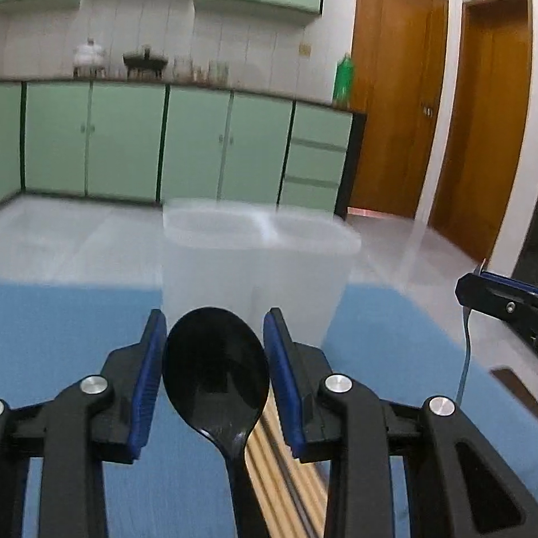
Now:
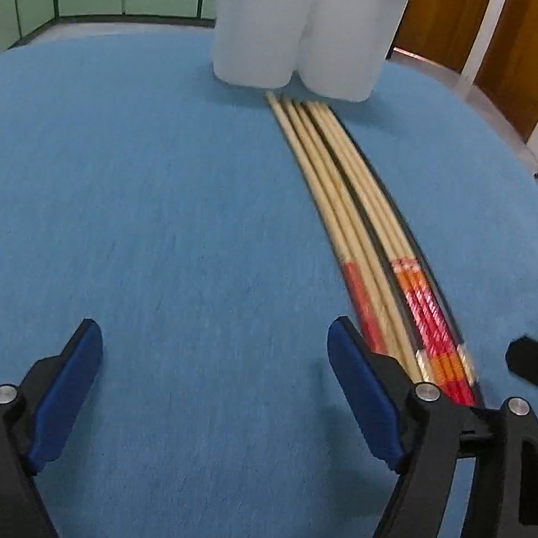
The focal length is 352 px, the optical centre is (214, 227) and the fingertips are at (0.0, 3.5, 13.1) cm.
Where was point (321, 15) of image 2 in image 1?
[268, 281]
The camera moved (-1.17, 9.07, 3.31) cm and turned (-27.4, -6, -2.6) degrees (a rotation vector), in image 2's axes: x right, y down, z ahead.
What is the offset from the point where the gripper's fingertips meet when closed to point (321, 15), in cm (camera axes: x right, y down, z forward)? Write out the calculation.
Match in image 1: (268, 281)
Lens distortion: too large to triangulate
Estimated depth ≈ 22.2 cm
Right of the camera ≈ 8.1 cm
Down from the camera ≈ -16.0 cm
Offset = (right, down, depth) − fingertips = (8.1, -16.0, 22.2) − (0.0, 3.5, 13.1) = (8.1, -19.5, 9.1) cm
Would the fingertips close on that exact spot? no
